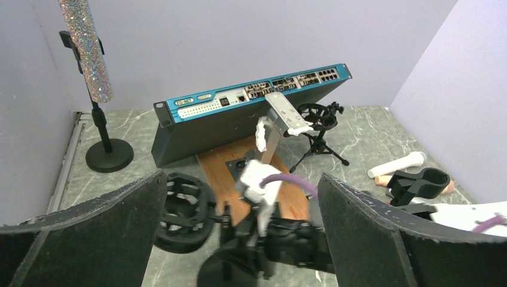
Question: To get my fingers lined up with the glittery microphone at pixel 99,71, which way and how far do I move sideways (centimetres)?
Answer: left by 27.3cm

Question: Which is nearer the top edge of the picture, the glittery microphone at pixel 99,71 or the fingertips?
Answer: the glittery microphone at pixel 99,71

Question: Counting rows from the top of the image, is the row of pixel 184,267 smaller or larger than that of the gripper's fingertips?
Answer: larger

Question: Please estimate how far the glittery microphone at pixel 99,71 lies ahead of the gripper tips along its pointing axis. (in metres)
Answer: about 0.310m

